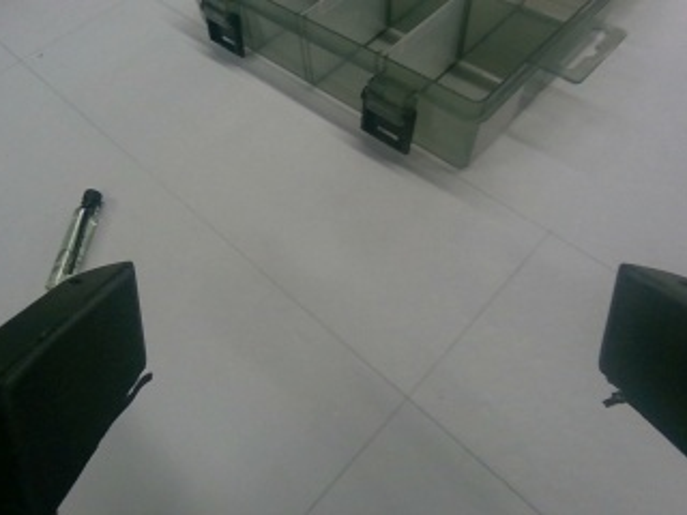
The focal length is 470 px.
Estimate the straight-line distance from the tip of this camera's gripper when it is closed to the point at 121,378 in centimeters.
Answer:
5.6

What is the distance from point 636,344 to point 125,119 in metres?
0.251

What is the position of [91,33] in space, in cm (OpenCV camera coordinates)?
(-16.0, -14.3, 28.8)

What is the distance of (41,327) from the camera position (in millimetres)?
65

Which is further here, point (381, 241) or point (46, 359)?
point (381, 241)

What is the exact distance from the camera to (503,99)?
0.190 meters

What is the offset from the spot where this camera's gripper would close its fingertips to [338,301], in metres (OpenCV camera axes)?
(-0.007, 0.011, 0.074)

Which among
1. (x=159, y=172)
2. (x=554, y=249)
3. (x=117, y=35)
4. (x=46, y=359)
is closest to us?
(x=46, y=359)

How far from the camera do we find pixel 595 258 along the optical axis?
0.191 m

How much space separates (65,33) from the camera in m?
0.290

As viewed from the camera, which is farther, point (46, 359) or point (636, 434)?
point (636, 434)

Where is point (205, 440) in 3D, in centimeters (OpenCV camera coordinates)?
(-4.9, 6.5, 16.2)

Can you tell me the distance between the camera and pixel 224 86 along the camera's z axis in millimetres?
255

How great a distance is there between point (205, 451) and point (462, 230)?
13.3 cm

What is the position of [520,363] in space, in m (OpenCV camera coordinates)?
(0.064, 0.039, 0.171)

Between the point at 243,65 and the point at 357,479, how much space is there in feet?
0.726

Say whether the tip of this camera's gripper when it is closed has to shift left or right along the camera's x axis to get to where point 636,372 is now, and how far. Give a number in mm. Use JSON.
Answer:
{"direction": "right", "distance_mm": 49}

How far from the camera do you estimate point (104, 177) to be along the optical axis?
8.93 inches

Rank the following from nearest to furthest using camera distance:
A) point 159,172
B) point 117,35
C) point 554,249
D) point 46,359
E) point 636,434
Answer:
point 46,359
point 636,434
point 554,249
point 159,172
point 117,35

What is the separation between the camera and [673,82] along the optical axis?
23.7cm

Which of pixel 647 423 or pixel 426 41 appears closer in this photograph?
pixel 647 423

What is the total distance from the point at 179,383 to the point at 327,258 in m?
0.076

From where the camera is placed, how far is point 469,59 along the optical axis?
24.9cm

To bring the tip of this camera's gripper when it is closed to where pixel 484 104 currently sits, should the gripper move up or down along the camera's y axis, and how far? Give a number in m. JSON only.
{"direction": "up", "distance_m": 0.065}

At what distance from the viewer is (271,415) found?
166 millimetres

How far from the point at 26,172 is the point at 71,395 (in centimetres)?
21.4

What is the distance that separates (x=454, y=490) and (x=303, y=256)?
10.3cm
